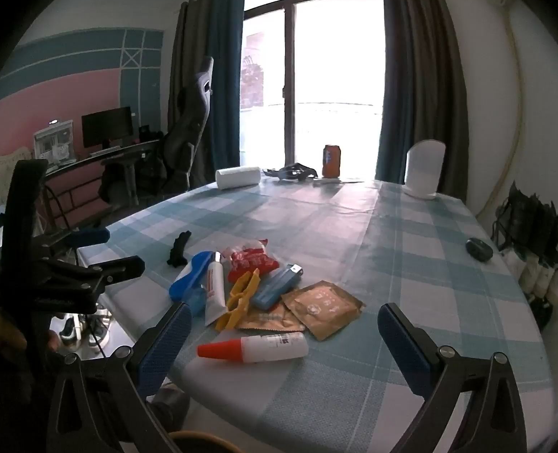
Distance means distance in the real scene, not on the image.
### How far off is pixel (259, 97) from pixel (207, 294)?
203.9 cm

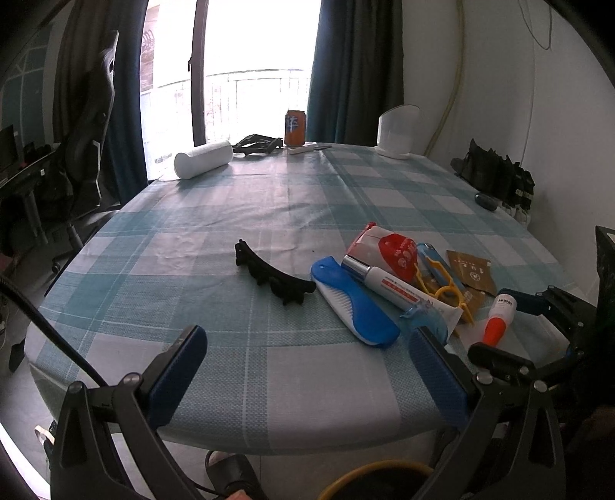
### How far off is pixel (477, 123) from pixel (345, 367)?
170.6 cm

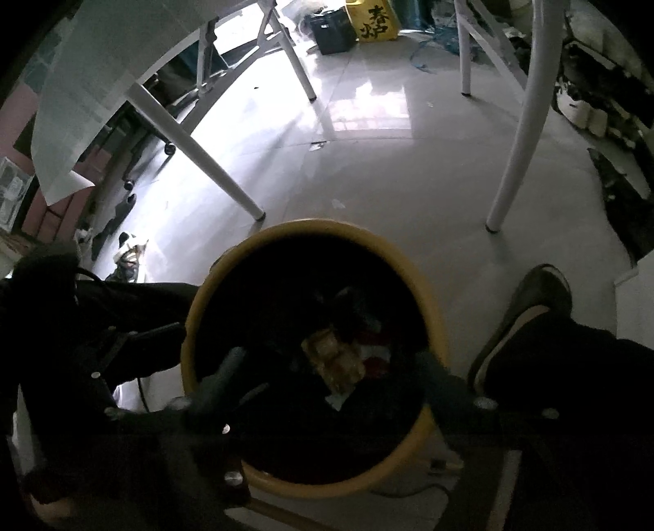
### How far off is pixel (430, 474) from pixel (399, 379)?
16.8 cm

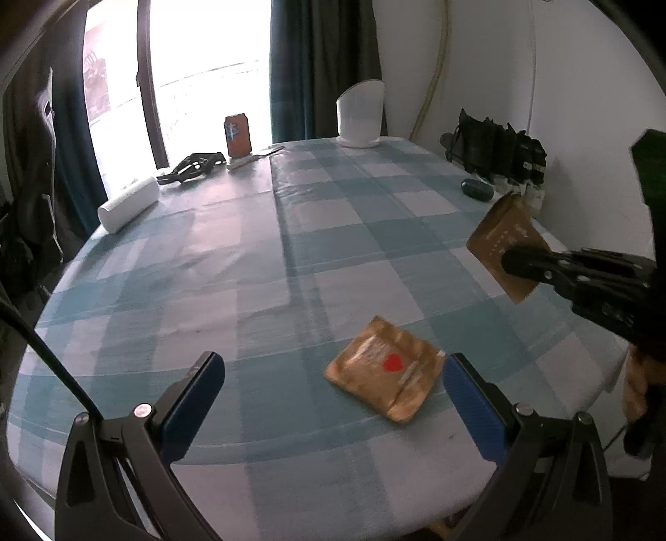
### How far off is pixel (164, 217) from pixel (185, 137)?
137.0 cm

